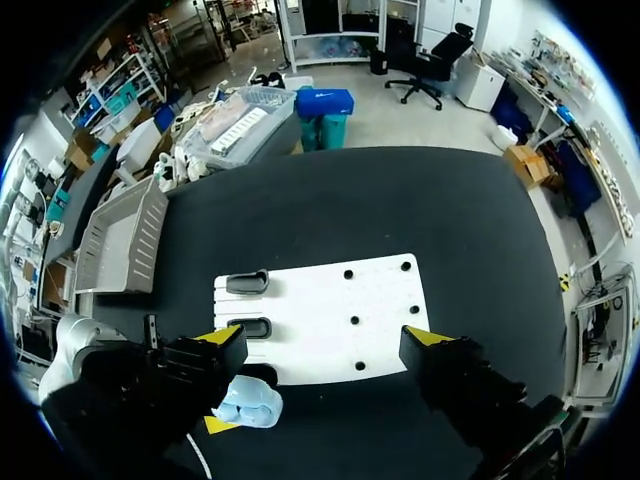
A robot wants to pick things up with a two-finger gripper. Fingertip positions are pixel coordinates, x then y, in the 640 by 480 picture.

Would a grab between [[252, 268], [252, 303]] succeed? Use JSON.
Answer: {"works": true}

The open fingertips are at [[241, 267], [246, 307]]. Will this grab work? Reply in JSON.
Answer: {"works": true}

